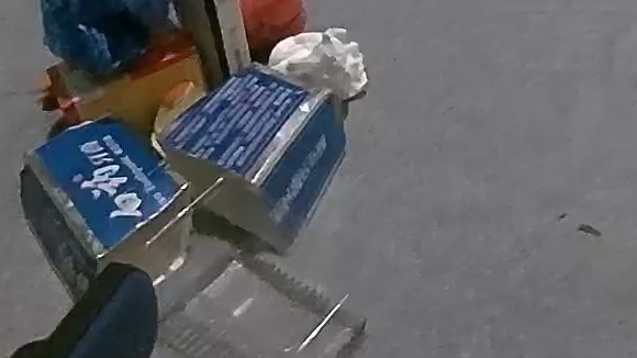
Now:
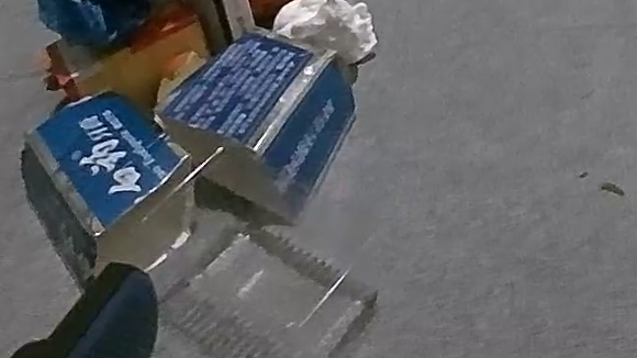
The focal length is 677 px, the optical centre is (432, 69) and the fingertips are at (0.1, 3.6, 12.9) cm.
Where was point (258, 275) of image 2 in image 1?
[250, 301]
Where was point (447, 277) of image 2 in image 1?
[433, 308]
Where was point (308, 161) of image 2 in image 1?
[301, 195]
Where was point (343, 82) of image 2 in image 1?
[335, 119]
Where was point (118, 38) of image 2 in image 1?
[120, 67]
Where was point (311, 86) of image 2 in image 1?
[306, 122]
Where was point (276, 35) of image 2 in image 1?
[272, 71]
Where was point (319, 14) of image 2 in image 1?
[314, 52]
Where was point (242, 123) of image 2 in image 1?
[240, 156]
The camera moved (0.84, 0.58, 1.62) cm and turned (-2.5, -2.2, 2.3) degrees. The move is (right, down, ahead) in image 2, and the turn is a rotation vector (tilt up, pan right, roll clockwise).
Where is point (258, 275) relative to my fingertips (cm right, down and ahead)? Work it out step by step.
Same point in image 1: (250, 301)
Lens distortion: large, but it mostly cancels out here
Without the rotation = (250, 301) rotated by (2.5, 2.2, -2.3) degrees = (289, 273)
Shift in x = 289 − 258 = 31 px
Pixels from centre = 289 − 432 = -143 px
Depth = (focal length × move right − pixels from centre × move ahead) ÷ shift = (677 × 0.84 − (-143) × 1.62) ÷ 31 = (568.68 − (-231.66)) ÷ 31 = 800.34 ÷ 31 = 25.8 cm
Right of the camera ≈ -7.0 cm
Down from the camera ≈ 8.3 cm
From the fingertips = (right, down, depth) − fingertips = (-7.0, 8.3, 25.8) − (0.1, 3.6, 12.9) = (-7.1, 4.7, 12.9) cm
If I closed now, would that point be between the fingertips? no
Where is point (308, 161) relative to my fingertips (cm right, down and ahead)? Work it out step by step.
Same point in image 1: (301, 195)
Lens distortion: small
Without the rotation = (301, 195) rotated by (2.5, 2.2, -2.3) degrees = (333, 169)
Shift in x = 333 − 308 = 25 px
Pixels from centre = 333 − 432 = -99 px
Depth = (focal length × move right − pixels from centre × move ahead) ÷ shift = (677 × 0.84 − (-99) × 1.62) ÷ 25 = (568.68 − (-160.38)) ÷ 25 = 729.06 ÷ 25 = 29.2 cm
Right of the camera ≈ -5.5 cm
Down from the camera ≈ 4.1 cm
From the fingertips = (right, down, depth) − fingertips = (-5.5, 4.1, 29.2) − (0.1, 3.6, 12.9) = (-5.6, 0.5, 16.3) cm
If I closed now, would that point be between the fingertips? no
